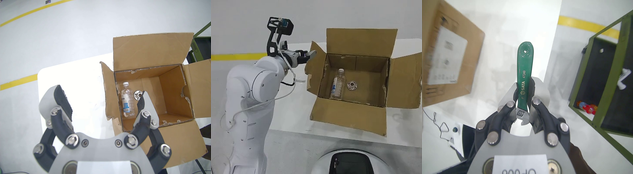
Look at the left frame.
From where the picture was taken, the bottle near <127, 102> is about 0.409 m away.
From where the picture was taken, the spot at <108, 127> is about 0.435 m away.
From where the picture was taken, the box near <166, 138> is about 0.257 m away.
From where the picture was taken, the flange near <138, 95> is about 0.455 m away.
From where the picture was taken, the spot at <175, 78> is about 0.356 m away.
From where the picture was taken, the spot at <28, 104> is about 1.073 m away.
